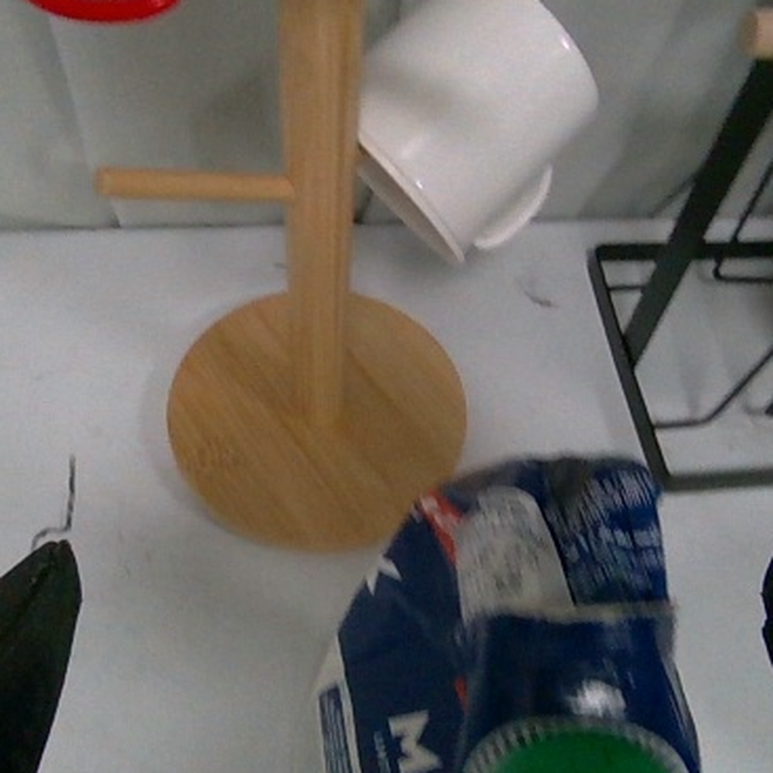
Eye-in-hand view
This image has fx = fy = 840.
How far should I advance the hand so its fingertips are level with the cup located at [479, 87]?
173 millimeters
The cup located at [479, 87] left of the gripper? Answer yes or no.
no
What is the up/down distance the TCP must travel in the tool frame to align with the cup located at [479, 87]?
up by 20 millimeters
